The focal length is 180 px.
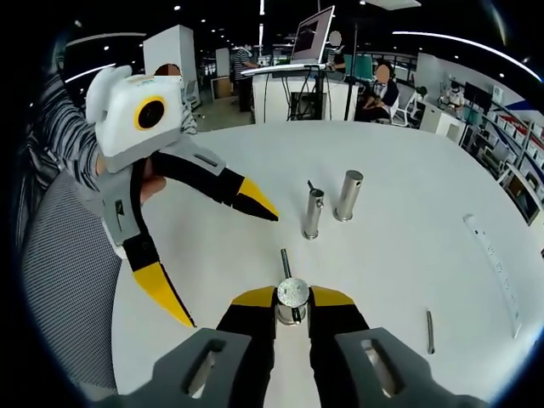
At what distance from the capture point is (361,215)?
222 mm

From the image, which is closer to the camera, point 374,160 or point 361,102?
point 374,160

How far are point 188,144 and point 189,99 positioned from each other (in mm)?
3625

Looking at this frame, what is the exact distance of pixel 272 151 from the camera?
0.345 m

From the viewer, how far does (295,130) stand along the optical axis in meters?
0.426

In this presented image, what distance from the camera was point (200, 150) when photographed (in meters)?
0.155

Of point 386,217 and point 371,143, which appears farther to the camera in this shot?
point 371,143

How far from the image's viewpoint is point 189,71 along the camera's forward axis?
248.9 cm

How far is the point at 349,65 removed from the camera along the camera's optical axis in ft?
3.940

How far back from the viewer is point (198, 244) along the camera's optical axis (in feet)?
0.635

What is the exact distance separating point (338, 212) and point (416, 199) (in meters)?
0.161

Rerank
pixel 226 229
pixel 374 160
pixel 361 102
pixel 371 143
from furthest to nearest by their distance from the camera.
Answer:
pixel 361 102 > pixel 371 143 > pixel 374 160 > pixel 226 229

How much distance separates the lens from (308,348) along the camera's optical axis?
0.117 meters

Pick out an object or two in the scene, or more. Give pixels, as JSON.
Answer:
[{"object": "loose cotter pin", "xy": [429, 331]}]

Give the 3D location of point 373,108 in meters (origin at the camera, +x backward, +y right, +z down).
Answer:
(-1.726, 1.088, -1.201)

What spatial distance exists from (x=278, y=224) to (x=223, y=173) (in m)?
0.091

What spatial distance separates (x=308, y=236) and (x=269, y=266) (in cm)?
5.5

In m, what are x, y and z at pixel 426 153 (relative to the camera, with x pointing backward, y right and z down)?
(-0.382, 0.416, -0.159)
